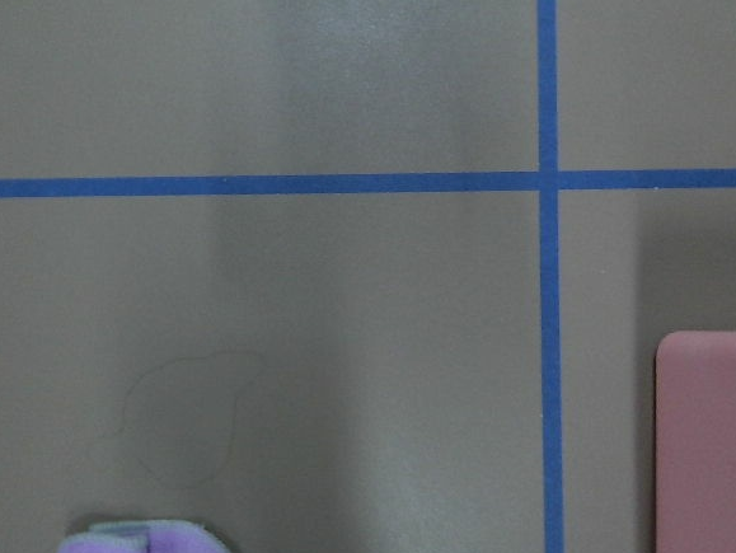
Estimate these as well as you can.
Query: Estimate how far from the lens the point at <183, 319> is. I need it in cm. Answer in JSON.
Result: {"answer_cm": 31.3}
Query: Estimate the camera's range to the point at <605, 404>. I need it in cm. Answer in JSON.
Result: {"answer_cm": 30.8}
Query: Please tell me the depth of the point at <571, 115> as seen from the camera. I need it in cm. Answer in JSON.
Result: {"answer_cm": 31.0}
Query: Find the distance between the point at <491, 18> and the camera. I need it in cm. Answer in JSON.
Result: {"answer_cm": 31.2}
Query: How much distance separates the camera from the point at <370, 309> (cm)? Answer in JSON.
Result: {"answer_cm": 31.1}
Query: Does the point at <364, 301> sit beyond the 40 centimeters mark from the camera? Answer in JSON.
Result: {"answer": false}
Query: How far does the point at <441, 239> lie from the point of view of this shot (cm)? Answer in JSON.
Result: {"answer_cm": 31.1}
